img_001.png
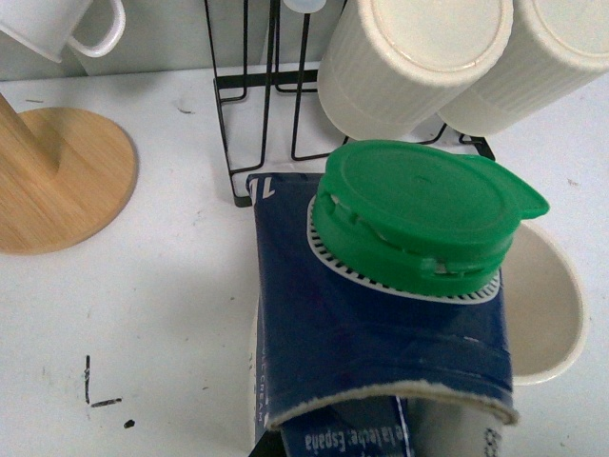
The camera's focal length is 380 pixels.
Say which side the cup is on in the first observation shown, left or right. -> left
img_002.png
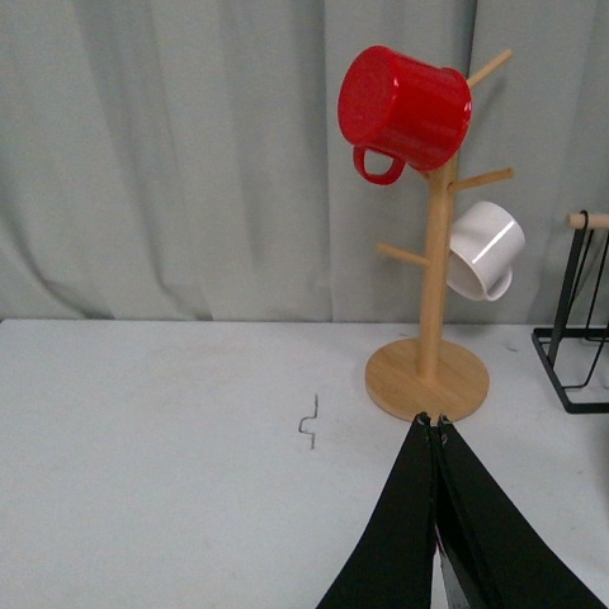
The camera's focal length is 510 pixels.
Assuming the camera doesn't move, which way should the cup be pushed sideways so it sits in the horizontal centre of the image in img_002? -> left
